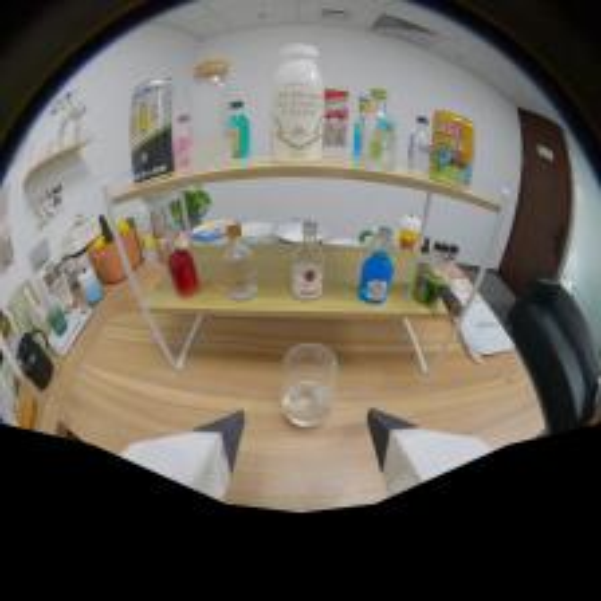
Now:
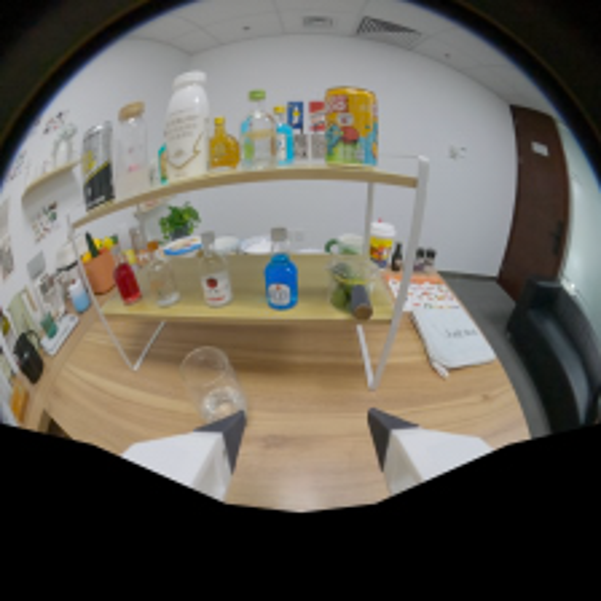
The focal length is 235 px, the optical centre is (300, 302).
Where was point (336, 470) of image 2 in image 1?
hidden
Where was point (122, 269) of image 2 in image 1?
[180, 256]
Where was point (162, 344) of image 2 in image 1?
[206, 338]
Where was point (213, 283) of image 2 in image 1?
[311, 276]
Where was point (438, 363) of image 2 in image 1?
[473, 350]
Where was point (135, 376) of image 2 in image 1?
[180, 376]
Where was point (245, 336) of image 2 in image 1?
[299, 327]
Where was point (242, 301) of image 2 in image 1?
[331, 295]
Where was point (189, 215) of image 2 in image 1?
[200, 199]
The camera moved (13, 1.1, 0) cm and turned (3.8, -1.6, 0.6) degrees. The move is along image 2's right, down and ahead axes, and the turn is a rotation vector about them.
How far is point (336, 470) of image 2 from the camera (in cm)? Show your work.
Same point in image 1: hidden, so can't triangulate
Estimated depth ≈ 25.6 cm
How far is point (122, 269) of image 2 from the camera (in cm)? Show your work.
Same point in image 1: (180, 256)
Lens distortion: too large to triangulate
Estimated depth ≈ 28.3 cm
